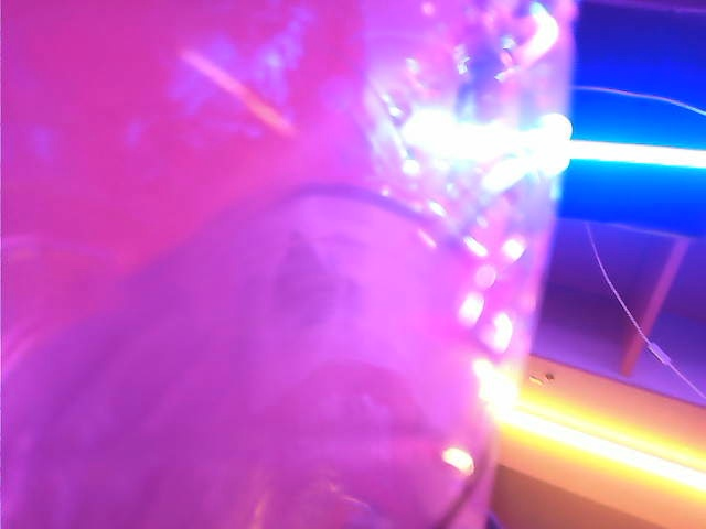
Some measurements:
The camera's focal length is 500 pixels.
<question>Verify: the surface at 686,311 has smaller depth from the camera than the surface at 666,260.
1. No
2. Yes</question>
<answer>1</answer>
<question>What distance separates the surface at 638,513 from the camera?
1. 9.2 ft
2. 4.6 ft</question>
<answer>2</answer>
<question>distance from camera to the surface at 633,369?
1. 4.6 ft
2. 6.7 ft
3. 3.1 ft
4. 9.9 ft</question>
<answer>1</answer>
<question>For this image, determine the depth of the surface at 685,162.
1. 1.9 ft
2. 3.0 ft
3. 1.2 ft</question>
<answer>2</answer>
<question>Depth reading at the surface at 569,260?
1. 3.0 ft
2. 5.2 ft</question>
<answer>2</answer>
